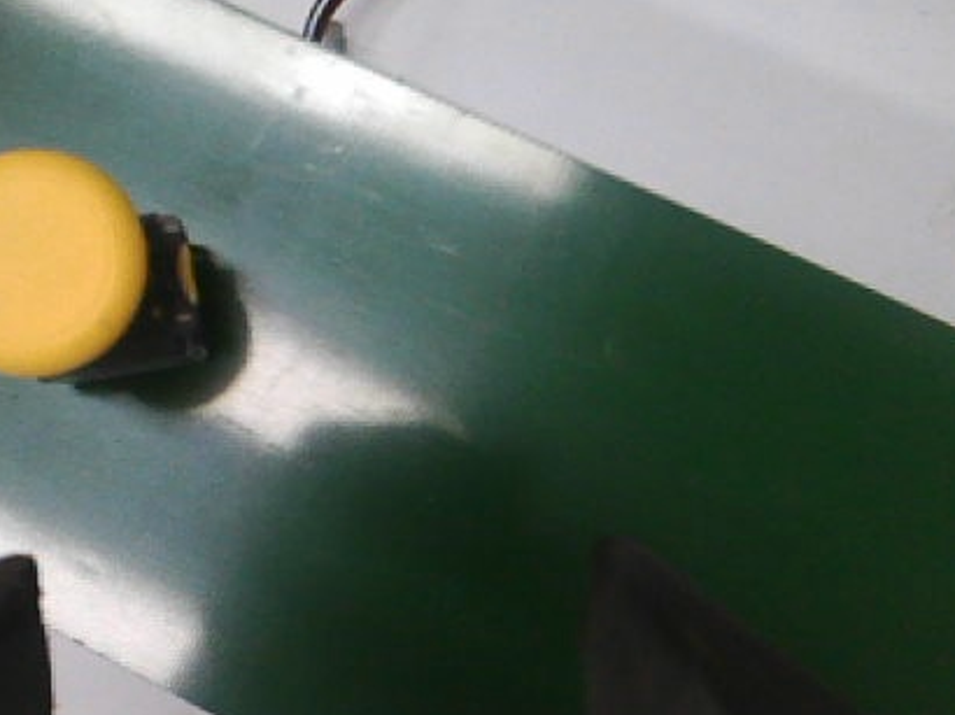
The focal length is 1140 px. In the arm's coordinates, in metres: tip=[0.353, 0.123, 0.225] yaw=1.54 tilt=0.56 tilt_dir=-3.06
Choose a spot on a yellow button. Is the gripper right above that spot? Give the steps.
Yellow button: at (33, 243)
Going straight down, the gripper lands at: (373, 590)
Offset right in the image ≈ -0.049 m
Offset up in the image ≈ 0.059 m
Image right, in the arm's axes = (cos(yaw), sin(yaw)) = (cos(1.54), sin(1.54)) = (0.031, 1.000)
Image up, in the arm's axes = (-sin(yaw), cos(yaw)) = (-1.000, 0.031)
Move = offset right × image right + offset up × image up = -0.049 × (0.031, 1.000) + 0.059 × (-1.000, 0.031) = (-0.061, -0.047) m
New position = tip + move = (0.353, 0.123) + (-0.061, -0.047) = (0.292, 0.076) m
Distance to move = √((-0.061)² + (-0.047)²) = 0.077 m
Lined up (within 0.02 m)? 0.077 ≥ 0.02, so no
